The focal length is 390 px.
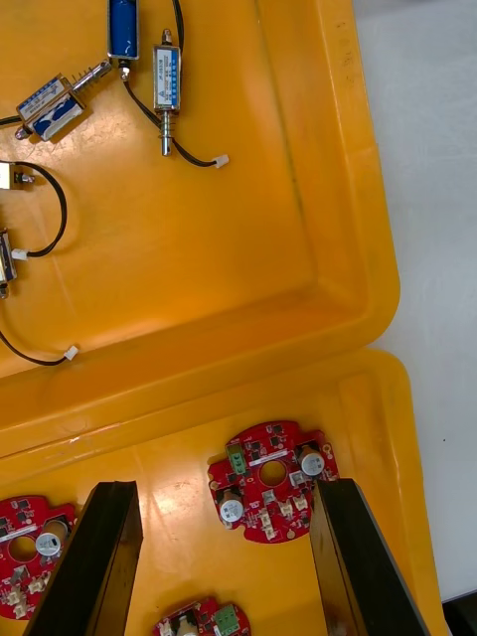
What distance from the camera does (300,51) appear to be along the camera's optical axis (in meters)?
0.180

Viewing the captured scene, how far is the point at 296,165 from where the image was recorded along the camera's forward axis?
0.229 m

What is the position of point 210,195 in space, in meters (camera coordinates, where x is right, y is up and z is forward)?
(-0.011, 0.067, 0.232)

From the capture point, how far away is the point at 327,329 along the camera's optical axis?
193 mm

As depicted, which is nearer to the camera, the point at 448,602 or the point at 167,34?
the point at 167,34

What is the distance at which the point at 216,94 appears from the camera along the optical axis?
21.9 cm

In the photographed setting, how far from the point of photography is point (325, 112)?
6.92 inches

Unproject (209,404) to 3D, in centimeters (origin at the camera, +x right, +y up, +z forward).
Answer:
(-1.0, -4.8, 19.5)

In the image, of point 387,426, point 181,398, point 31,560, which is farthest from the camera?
point 31,560

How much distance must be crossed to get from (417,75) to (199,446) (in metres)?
0.274

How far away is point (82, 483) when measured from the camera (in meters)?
0.270

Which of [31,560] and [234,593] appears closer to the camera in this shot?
[31,560]

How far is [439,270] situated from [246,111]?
0.164 metres

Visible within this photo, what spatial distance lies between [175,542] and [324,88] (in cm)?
30.9

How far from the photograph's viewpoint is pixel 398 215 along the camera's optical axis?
250 millimetres

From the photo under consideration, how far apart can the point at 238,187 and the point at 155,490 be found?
0.216 m

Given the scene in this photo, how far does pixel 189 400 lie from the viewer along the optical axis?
0.194m

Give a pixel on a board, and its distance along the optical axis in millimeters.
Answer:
(269, 481), 282 millimeters
